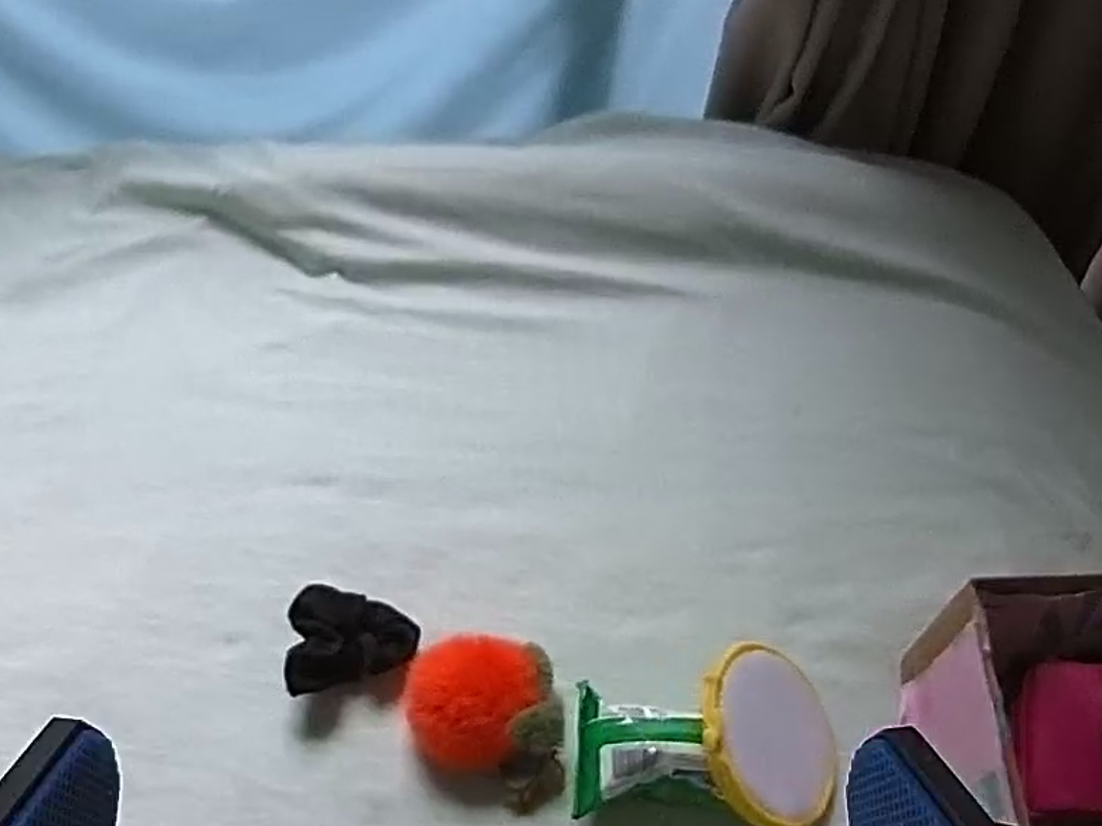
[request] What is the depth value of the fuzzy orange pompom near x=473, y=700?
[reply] Roughly 17 in from the viewpoint.
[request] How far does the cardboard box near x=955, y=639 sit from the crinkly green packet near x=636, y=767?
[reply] 7 in
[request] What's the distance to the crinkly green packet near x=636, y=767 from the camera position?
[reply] Somewhere near 16 in.
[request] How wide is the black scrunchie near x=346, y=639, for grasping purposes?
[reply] 3 in, roughly.
